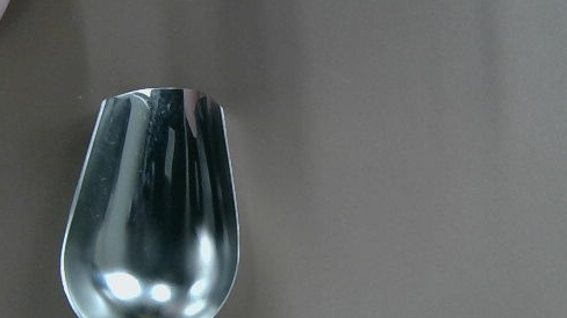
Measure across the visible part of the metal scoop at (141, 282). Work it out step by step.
True size: about 9.3 cm
Edge pixels: (61, 264), (225, 301)
Size in the image = sqrt((225 - 61)^2 + (301 - 264)^2) = 168 px
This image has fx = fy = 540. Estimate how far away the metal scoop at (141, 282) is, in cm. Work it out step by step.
Depth = focal length * true size / size in the image = 540 * 9.3 / 168 = 29.9 cm
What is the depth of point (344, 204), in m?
0.33
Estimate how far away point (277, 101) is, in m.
0.33
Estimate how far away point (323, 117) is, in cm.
32.5
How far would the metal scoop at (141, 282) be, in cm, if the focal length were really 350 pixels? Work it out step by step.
Depth = focal length * true size / size in the image = 350 * 9.3 / 168 = 19.4 cm
